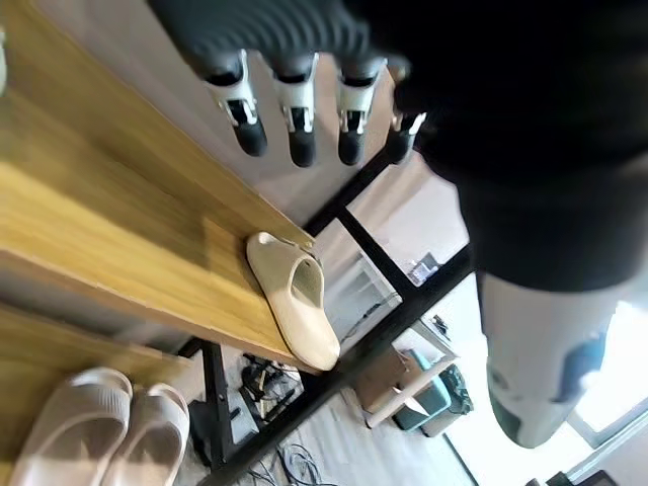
the point at (277,21) depth estimate	67 mm
d(the point at (277,21), the point at (390,174))	649 mm
farther from camera (the point at (576,348) vs the point at (255,287))	The point at (255,287)
distance from camera to the point at (539,292)	84 mm
the point at (177,161) depth value	403 mm
est. distance the point at (614,100) to the point at (255,287)	427 mm
